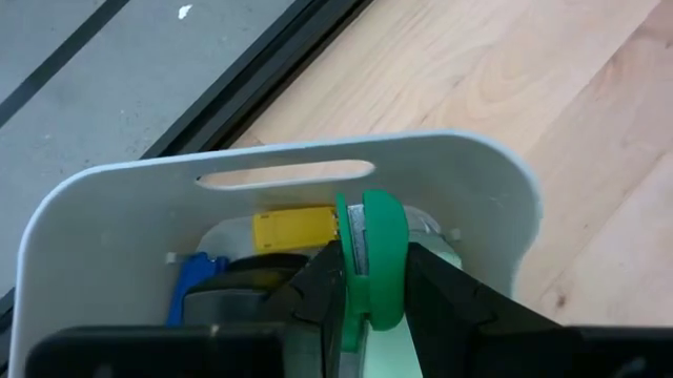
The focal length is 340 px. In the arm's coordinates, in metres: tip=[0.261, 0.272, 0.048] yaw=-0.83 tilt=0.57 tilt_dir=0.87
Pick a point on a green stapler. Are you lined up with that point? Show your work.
Green stapler: at (370, 252)
Going straight down, the gripper lands at: (370, 252)
Offset right in the image ~ 0.000 m
Offset up in the image ~ -0.001 m
Image right, in the arm's axes = (cos(yaw), sin(yaw)) = (cos(-0.83), sin(-0.83)) = (0.675, -0.738)
Image up, in the arm's axes = (-sin(yaw), cos(yaw)) = (0.738, 0.675)
Move = offset right * image right + offset up * image up = 0.000 * (0.675, -0.738) + (-0.001) * (0.738, 0.675) = (-0.001, -0.001) m
New position = tip + move = (0.261, 0.272) + (-0.001, -0.001) = (0.260, 0.271) m
Length of the move = sqrt((-0.001)**2 + (-0.001)**2) = 0.001 m
Lined up (within 0.02 m)? 0.001 < 0.02, so yes
